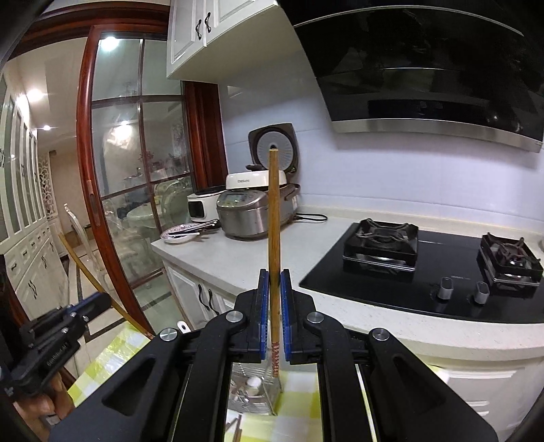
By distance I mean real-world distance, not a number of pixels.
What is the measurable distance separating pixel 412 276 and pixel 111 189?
4.157 feet

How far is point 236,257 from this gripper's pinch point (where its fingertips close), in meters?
0.57

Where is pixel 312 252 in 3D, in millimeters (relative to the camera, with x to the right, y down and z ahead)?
(123, 87, 644)

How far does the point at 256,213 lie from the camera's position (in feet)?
2.48

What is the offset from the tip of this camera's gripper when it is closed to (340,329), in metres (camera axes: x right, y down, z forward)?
(0.024, 0.002, -0.062)

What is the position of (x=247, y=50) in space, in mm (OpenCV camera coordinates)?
(-117, -777, 694)

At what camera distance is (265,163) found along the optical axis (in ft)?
3.29

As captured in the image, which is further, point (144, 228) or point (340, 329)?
point (144, 228)

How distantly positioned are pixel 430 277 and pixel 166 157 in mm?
1318

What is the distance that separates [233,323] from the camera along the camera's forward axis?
0.241 ft

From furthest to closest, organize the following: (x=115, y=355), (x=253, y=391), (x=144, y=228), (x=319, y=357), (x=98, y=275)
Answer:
(x=98, y=275)
(x=144, y=228)
(x=115, y=355)
(x=253, y=391)
(x=319, y=357)

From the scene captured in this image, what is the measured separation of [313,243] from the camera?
708mm

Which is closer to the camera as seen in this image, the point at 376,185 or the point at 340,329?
the point at 340,329

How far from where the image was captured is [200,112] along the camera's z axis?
1.13 metres

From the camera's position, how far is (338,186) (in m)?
0.89

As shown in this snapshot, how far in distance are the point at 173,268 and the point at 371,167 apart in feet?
3.16

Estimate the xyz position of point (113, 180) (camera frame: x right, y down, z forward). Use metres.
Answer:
(-0.813, -0.224, 0.821)

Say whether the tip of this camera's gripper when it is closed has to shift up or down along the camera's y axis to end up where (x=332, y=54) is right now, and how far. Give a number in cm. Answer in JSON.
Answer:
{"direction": "up", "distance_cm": 57.5}

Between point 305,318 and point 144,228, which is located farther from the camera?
point 144,228

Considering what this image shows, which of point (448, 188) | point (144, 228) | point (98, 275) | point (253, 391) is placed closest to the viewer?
point (253, 391)

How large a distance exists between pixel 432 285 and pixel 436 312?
0.319 ft

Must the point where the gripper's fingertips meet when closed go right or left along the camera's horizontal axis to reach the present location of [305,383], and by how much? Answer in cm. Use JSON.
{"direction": "right", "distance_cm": 6.1}

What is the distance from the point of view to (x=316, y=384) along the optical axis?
31.5cm

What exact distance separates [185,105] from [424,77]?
1.25 m

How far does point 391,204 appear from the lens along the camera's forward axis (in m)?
0.77

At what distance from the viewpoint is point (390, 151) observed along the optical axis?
0.70 m

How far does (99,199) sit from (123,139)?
33.4 cm
